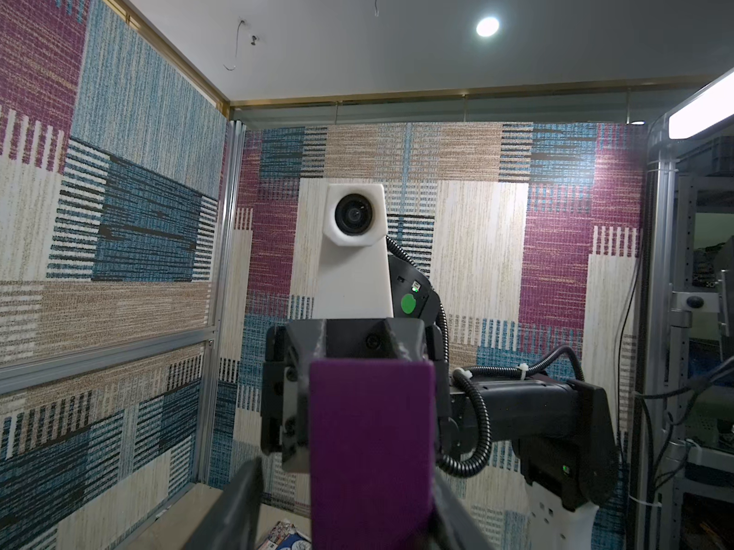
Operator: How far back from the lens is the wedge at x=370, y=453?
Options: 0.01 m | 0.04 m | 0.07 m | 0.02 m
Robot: 0.07 m
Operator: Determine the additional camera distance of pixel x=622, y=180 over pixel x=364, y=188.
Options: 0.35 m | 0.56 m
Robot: 0.56 m
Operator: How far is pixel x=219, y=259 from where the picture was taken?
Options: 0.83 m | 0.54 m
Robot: 0.83 m
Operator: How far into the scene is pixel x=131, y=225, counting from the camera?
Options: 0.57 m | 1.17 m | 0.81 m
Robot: 0.57 m
